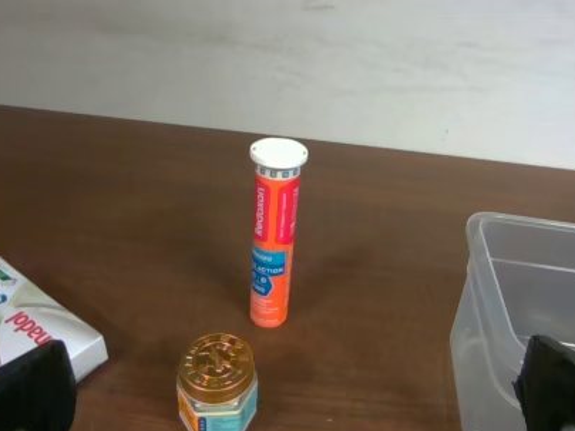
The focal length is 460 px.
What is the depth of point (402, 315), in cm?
35.8
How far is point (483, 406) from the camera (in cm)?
26.6
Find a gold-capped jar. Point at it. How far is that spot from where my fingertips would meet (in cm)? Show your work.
Where the fingertips would meet: pixel (297, 363), depth ≈ 9.5 cm
Gold-capped jar: pixel (217, 371), depth ≈ 23.7 cm
Forward = object depth - fingertip depth = 23.7 - 9.5 = 14.2 cm
Right of the fingertips ≈ -4.3 cm
Down from the fingertips ≈ 5.5 cm
Straight-line distance = √(forward² + right² + down²) = √(14.2² + (-4.3)² + 5.5²) = 15.8 cm
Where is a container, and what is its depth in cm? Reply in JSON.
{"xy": [276, 154], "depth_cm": 27.7}
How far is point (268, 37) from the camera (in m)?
0.576
